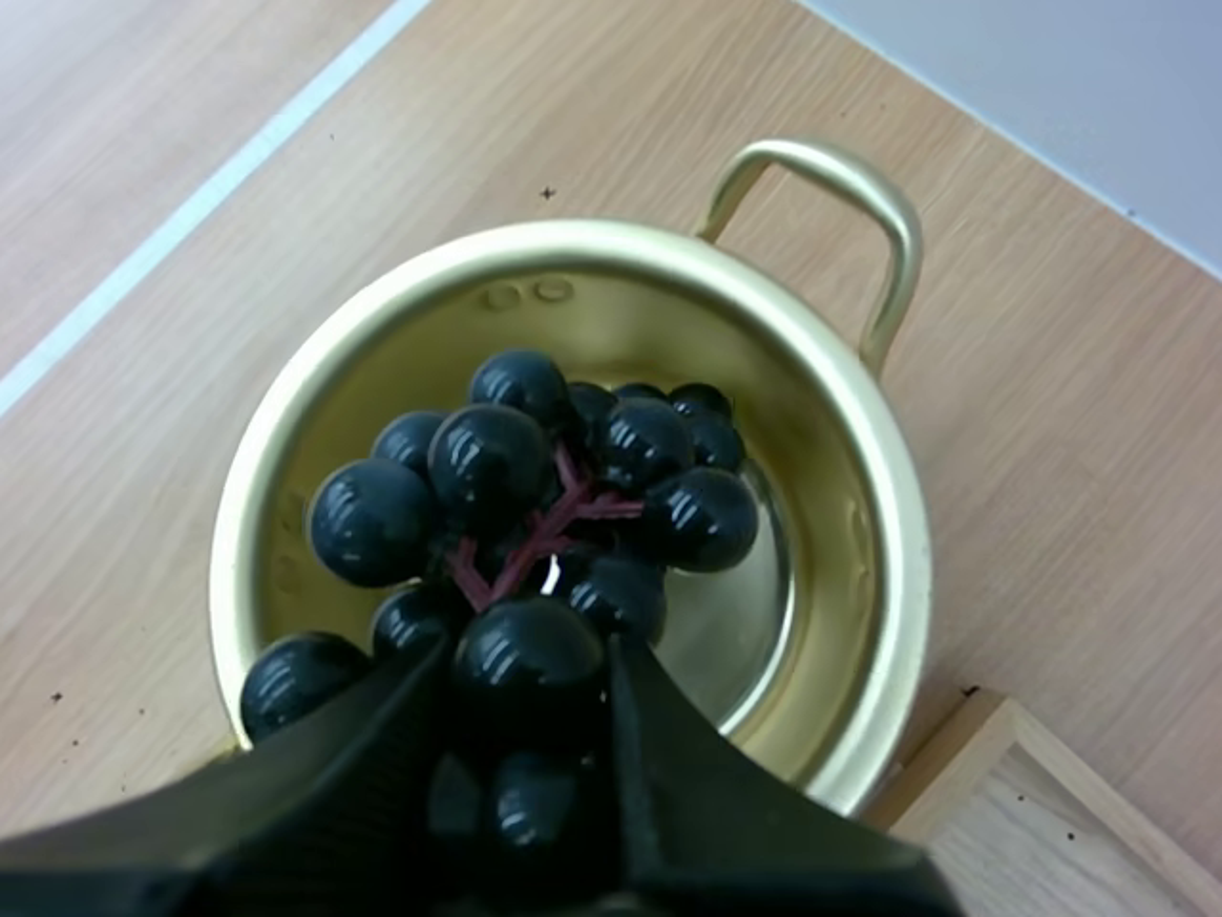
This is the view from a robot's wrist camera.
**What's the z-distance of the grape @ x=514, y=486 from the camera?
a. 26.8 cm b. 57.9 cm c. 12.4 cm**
c. 12.4 cm

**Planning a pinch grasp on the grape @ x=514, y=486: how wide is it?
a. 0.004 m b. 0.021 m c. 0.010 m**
b. 0.021 m

